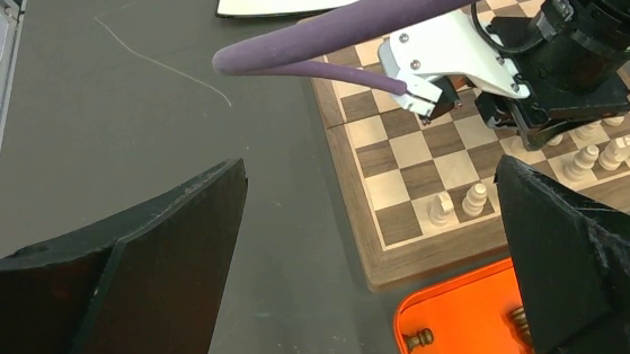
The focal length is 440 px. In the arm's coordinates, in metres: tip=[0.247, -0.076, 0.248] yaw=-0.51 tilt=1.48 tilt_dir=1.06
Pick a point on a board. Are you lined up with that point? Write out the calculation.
Board: pixel (395, 161)
Where the gripper would land if lowered vertically: (369, 169)
Offset right in the image: about 0.009 m
Offset up in the image: about 0.113 m
Image right, in the arm's axes = (cos(yaw), sin(yaw)) = (cos(-0.51), sin(-0.51)) = (0.873, -0.488)
Image up, in the arm's axes = (-sin(yaw), cos(yaw)) = (0.488, 0.873)
Move = offset right * image right + offset up * image up = 0.009 * (0.873, -0.488) + 0.113 * (0.488, 0.873) = (0.063, 0.094) m
Target = tip + move = (0.247, -0.076) + (0.063, 0.094) = (0.310, 0.018) m
Distance to move = sqrt(0.063^2 + 0.094^2) = 0.113 m
Lined up (within 0.02 m)? 0.113 >= 0.02, so no
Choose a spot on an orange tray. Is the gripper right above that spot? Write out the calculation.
Orange tray: pixel (477, 347)
Where the gripper would land if lowered vertically: (369, 169)
Offset right in the image: about 0.064 m
Offset up in the image: about -0.027 m
Image right, in the arm's axes = (cos(yaw), sin(yaw)) = (cos(-0.51), sin(-0.51)) = (0.873, -0.488)
Image up, in the arm's axes = (-sin(yaw), cos(yaw)) = (0.488, 0.873)
Move = offset right * image right + offset up * image up = 0.064 * (0.873, -0.488) + (-0.027) * (0.488, 0.873) = (0.043, -0.055) m
Target = tip + move = (0.247, -0.076) + (0.043, -0.055) = (0.290, -0.131) m
Distance to move = sqrt(0.043^2 + (-0.055)^2) = 0.070 m
Lined up (within 0.02 m)? 0.070 >= 0.02, so no
